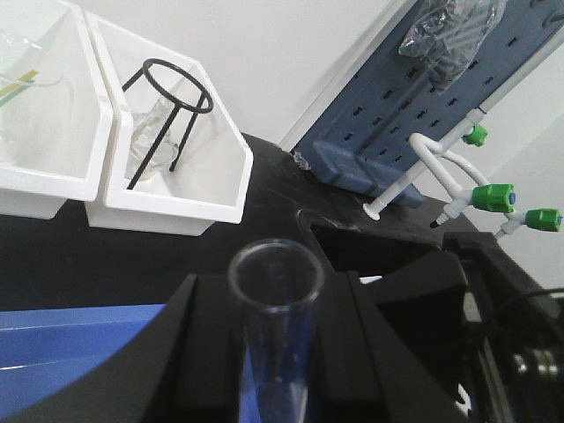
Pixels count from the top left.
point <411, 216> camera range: 41 inches.
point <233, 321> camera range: 4 inches.
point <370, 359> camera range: 3 inches.
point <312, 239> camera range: 26 inches.
